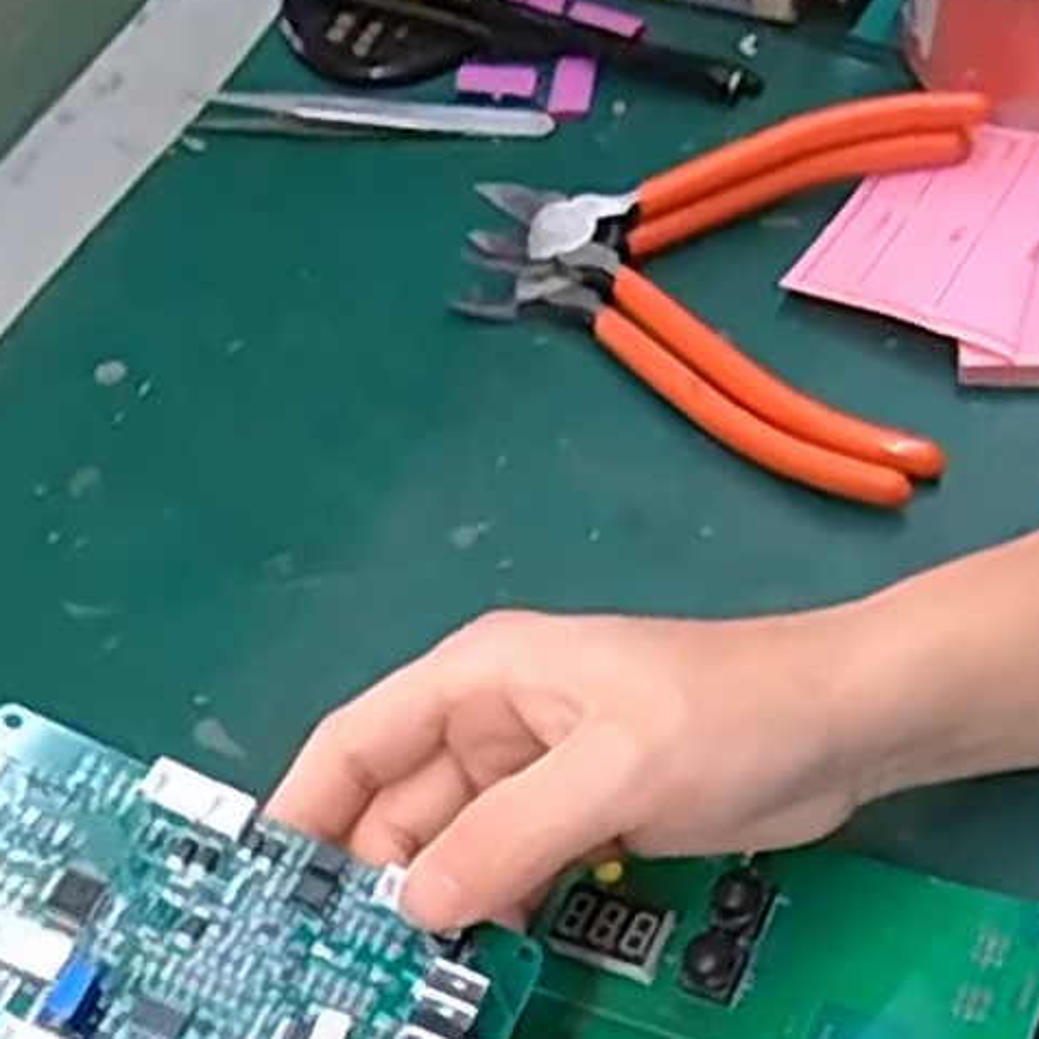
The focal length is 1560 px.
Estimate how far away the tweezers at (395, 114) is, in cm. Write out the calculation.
Edge pixels: (201, 110), (555, 130)
Actual size parallel to the image plane: about 11.0 cm
Size in pixels = sqrt((555 - 201)^2 + (130 - 110)^2) = 355 px
Distance from the camera = focal length * actual size / size in pixels = 1560 * 11.0 / 355 = 48.3 cm
